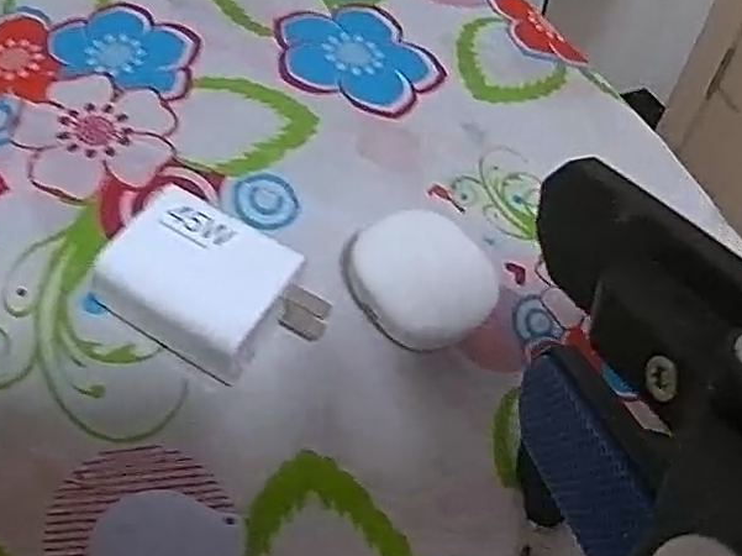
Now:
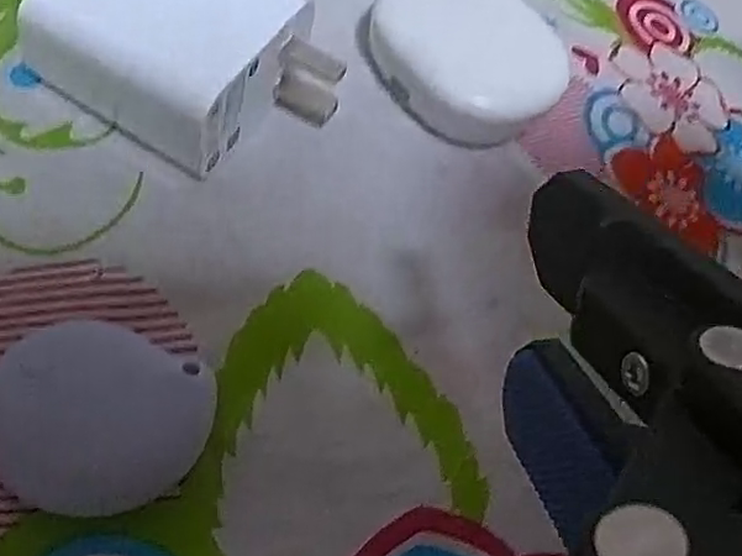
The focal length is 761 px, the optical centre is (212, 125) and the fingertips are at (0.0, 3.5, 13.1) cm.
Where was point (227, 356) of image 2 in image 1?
[252, 509]
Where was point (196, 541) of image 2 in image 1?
out of view
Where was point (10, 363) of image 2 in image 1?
[107, 521]
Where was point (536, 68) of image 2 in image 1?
[474, 291]
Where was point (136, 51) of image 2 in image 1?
[182, 303]
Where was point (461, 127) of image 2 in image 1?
[416, 341]
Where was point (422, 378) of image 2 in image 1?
[384, 519]
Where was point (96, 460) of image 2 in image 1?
out of view
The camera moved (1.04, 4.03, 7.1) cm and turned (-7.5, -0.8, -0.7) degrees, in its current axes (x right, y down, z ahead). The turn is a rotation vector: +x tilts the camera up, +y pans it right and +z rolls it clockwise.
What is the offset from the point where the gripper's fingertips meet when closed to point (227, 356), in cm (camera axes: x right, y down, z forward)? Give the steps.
Same point in image 1: (252, 509)
Lens distortion: too large to triangulate
Depth ≈ 14.7 cm
Right of the camera = (x - centre x) * depth / focal length = (227 - 212) * 14.7 / 761 = 0.3 cm
Down from the camera = (y - centre y) * depth / focal length = (356 - 125) * 14.7 / 761 = 4.5 cm
Offset = (right, down, depth) - fingertips = (0.3, 4.5, 14.7) - (0.0, 3.5, 13.1) = (0.3, 1.0, 1.6) cm
Between the fingers? maybe
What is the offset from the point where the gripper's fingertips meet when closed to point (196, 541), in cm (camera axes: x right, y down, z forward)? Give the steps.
Same point in image 1: out of view, so can't triangulate
Depth ≈ 12.3 cm
Right of the camera ≈ -0.3 cm
Down from the camera ≈ 7.5 cm
Offset = (right, down, depth) - fingertips = (-0.3, 7.5, 12.3) - (0.0, 3.5, 13.1) = (-0.3, 4.0, -0.8) cm
Between the fingers? no
